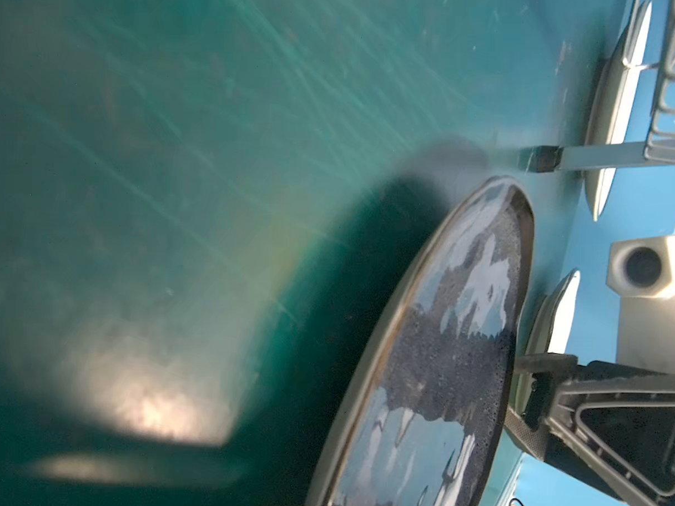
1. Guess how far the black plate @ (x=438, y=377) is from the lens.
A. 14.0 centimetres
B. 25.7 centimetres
A. 14.0 centimetres
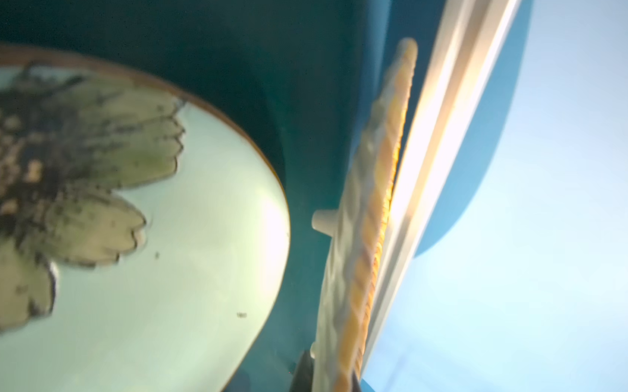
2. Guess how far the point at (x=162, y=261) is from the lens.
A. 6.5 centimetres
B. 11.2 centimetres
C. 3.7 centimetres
B. 11.2 centimetres
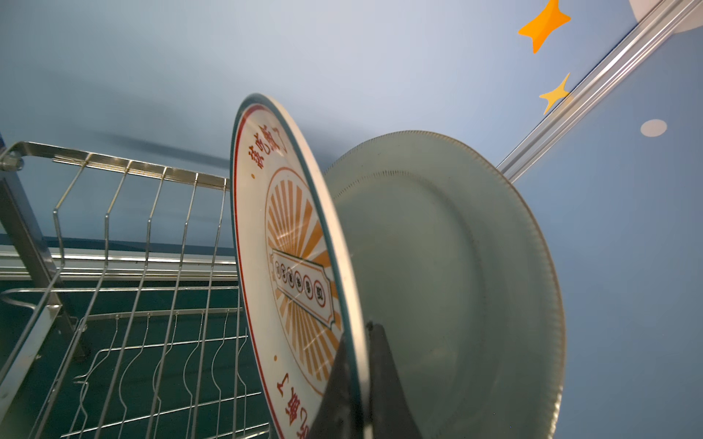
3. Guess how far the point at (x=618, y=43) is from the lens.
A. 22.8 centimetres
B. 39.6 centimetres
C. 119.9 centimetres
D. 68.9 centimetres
B. 39.6 centimetres
